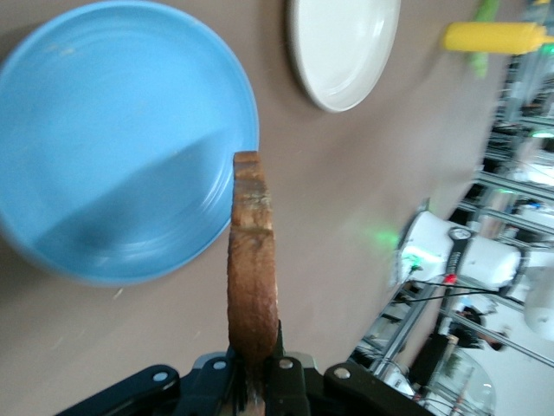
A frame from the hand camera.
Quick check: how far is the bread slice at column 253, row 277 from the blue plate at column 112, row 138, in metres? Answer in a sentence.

The Euclidean distance from the bread slice at column 253, row 277 to the blue plate at column 112, row 138 measures 0.180 m.

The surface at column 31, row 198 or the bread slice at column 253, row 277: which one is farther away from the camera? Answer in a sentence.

Measured from the camera, the farther of the surface at column 31, row 198 and the bread slice at column 253, row 277 is the surface at column 31, row 198.

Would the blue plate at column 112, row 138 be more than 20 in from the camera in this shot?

no

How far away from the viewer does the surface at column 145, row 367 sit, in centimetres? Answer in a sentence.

The surface at column 145, row 367 lies at roughly 34.5 cm from the camera.

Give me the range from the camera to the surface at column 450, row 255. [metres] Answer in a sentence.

Along the camera's viewing axis, the surface at column 450, row 255 is 0.826 m out.

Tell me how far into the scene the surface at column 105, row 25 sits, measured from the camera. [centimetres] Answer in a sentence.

From where the picture was taken, the surface at column 105, row 25 is about 20.9 cm away.

